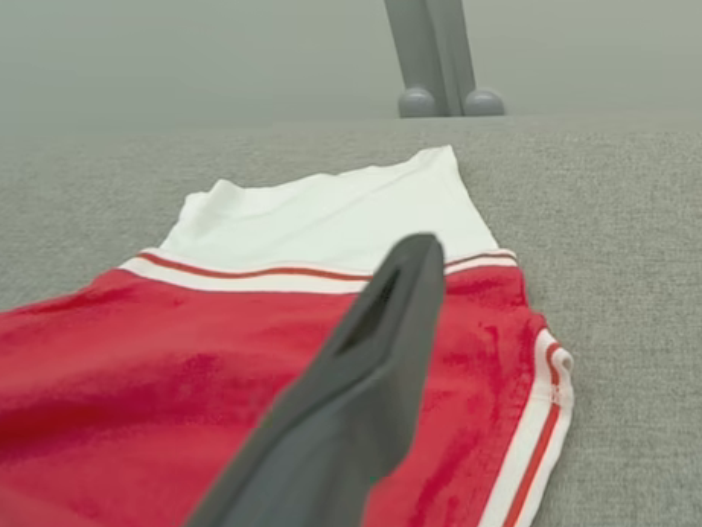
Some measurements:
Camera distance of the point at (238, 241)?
About 13.8 inches.

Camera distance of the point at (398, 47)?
About 29.2 inches.

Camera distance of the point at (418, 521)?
About 8.8 inches.

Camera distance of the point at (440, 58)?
About 28.7 inches.

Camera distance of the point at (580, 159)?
About 14.3 inches.

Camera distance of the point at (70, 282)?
About 14.4 inches.

